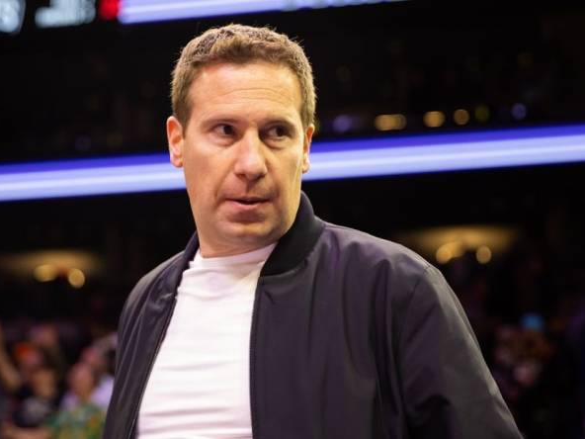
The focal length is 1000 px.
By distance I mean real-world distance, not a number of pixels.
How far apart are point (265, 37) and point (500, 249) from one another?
26.3 ft

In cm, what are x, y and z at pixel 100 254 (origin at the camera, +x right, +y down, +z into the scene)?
(-220, 40, 1154)

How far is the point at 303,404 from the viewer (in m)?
1.57

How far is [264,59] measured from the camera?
1746mm

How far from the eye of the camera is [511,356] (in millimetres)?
5692

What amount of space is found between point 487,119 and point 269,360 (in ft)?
18.4

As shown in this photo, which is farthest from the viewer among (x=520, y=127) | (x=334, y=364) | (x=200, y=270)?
(x=520, y=127)

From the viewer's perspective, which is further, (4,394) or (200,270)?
(4,394)

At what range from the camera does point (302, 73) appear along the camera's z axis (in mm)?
1781

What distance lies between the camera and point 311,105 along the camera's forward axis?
182cm

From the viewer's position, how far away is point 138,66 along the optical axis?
34.1 ft

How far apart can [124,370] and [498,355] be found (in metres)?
4.24

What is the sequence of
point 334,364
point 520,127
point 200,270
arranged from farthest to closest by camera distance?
point 520,127
point 200,270
point 334,364

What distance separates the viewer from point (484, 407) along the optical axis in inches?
59.4

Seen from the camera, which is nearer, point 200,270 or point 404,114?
point 200,270

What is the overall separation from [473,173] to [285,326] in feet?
18.1

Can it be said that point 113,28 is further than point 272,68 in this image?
Yes

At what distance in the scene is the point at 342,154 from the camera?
23.6 feet

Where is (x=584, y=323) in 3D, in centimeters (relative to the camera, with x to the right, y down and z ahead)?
(185, 66, 627)

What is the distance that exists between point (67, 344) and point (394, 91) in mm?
3694

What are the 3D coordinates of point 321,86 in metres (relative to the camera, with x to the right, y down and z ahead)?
(0.29, -1.32, 9.95)

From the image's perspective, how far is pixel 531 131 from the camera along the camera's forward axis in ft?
22.6

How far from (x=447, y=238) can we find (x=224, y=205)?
27.7ft
